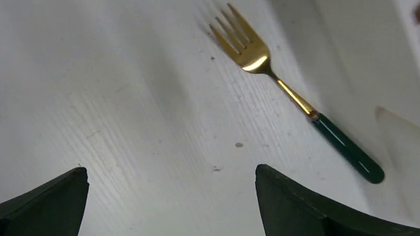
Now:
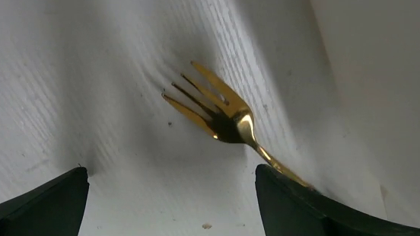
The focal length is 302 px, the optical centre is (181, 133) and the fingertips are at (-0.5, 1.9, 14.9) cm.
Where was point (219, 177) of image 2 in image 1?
[248, 102]
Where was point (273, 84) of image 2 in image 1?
[282, 29]
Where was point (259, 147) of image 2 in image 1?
[276, 78]
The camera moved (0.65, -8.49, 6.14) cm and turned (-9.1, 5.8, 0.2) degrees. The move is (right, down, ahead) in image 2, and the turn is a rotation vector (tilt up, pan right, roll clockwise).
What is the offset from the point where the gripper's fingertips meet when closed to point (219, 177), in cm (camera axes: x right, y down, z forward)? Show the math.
Match in image 1: (248, 102)
Lens distortion: small
Without the rotation = (248, 102) rotated by (9.1, -5.8, -0.2) degrees = (218, 53)
Disparity in y = 53 - 177 = -124 px
Pixels from centre = 53 - 133 = -80 px
Depth = (focal length * move down - pixels from centre * move ahead) / disparity = (302 * (-8.49) - (-80) * 6.14) / (-124) = (-2563.98 - (-491.2)) / (-124) = -2072.78 / (-124) = 16.7 cm
Right of the camera = (x - centre x) * depth / focal length = (219 - 181) * 16.7 / 302 = 2.1 cm
Down from the camera = (y - centre y) * depth / focal length = (177 - 133) * 16.7 / 302 = 2.4 cm
Offset = (right, down, depth) - fingertips = (2.1, 2.4, 16.7) - (-0.5, 1.9, 14.9) = (2.6, 0.5, 1.8) cm
Between the fingers? maybe
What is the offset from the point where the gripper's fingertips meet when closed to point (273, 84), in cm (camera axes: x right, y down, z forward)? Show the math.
Match in image 1: (282, 29)
Lens distortion: small
Without the rotation = (282, 29) rotated by (9.1, -5.8, -0.2) degrees = (254, -25)
Disparity in y = -25 - 84 = -109 px
Pixels from centre = -25 - 133 = -158 px
Depth = (focal length * move down - pixels from centre * move ahead) / disparity = (302 * (-8.49) - (-158) * 6.14) / (-109) = (-2563.98 - (-970.12)) / (-109) = -1593.86 / (-109) = 14.6 cm
Right of the camera = (x - centre x) * depth / focal length = (273 - 181) * 14.6 / 302 = 4.4 cm
Down from the camera = (y - centre y) * depth / focal length = (84 - 133) * 14.6 / 302 = -2.4 cm
Offset = (right, down, depth) - fingertips = (4.4, -2.4, 14.6) - (-0.5, 1.9, 14.9) = (4.9, -4.3, -0.3) cm
Between the fingers? no
